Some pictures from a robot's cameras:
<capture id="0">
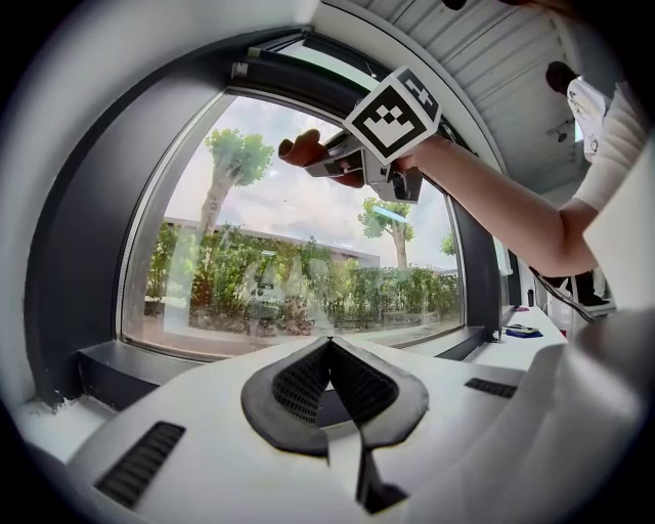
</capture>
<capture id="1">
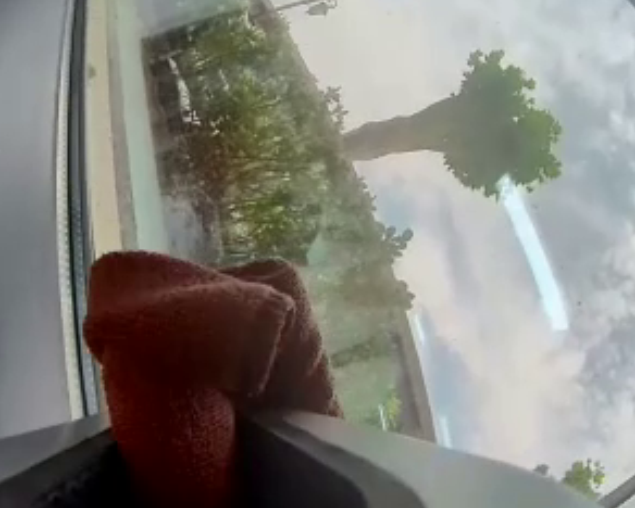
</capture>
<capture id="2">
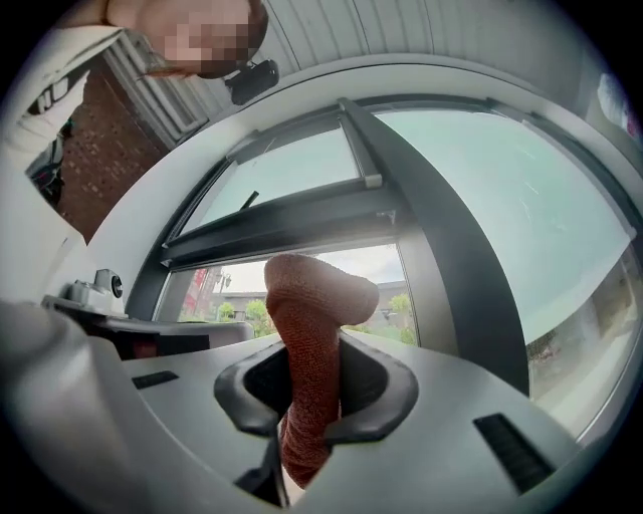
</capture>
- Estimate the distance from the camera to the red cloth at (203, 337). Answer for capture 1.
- approx. 7.7 cm
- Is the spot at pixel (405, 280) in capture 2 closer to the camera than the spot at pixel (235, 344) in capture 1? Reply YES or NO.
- NO
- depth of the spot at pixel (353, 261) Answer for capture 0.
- approx. 33.4 cm
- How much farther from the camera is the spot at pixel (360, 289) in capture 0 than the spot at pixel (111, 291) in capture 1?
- 25.7 cm
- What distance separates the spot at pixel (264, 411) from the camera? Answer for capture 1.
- approx. 8.5 cm
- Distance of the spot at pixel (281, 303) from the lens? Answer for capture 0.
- approx. 26.4 cm
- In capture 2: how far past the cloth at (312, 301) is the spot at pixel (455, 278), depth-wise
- approx. 4.3 cm
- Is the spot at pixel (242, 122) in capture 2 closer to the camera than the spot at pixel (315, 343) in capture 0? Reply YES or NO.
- NO
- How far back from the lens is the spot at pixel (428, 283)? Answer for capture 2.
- approx. 16.0 cm
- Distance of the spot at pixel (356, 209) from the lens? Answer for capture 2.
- approx. 27.5 cm
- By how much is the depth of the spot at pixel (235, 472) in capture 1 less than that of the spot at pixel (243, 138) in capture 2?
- 109.7 cm
